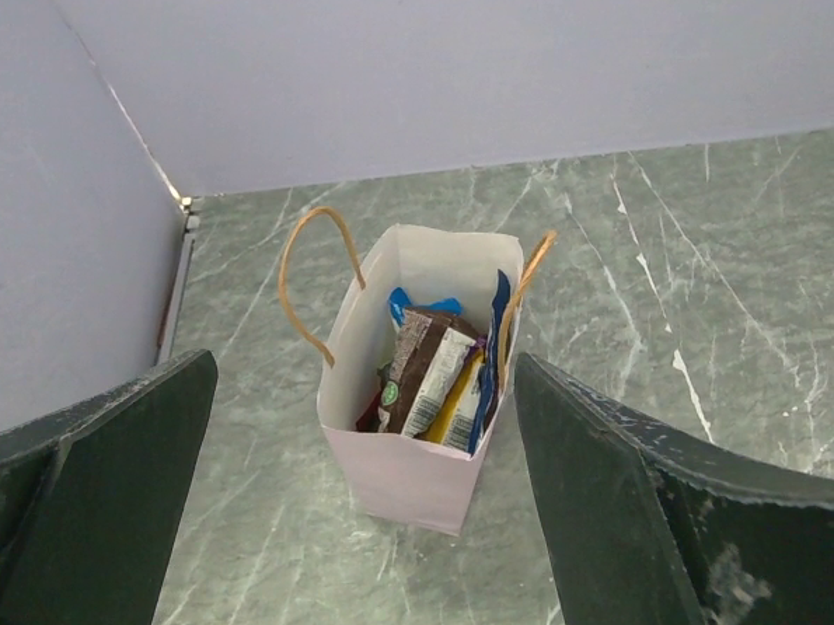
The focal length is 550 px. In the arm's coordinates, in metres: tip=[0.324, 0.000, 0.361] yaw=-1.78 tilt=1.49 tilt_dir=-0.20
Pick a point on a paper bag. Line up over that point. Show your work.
Paper bag: pixel (408, 481)
Spot straight below the gripper: (432, 579)
Offset right in the image: about -0.009 m
Offset up in the image: about 0.036 m
Image right, in the arm's axes = (cos(yaw), sin(yaw)) = (cos(-1.78), sin(-1.78)) = (-0.208, -0.978)
Image up, in the arm's axes = (-sin(yaw), cos(yaw)) = (0.978, -0.208)
Move = offset right * image right + offset up * image up = -0.009 * (-0.208, -0.978) + 0.036 * (0.978, -0.208) = (0.037, 0.001) m
Goal = tip + move = (0.324, 0.000) + (0.037, 0.001) = (0.361, 0.001) m
Length of the move = sqrt(0.037^2 + 0.001^2) = 0.037 m
Already lined up (within 0.02 m)? 0.037 >= 0.02, so no
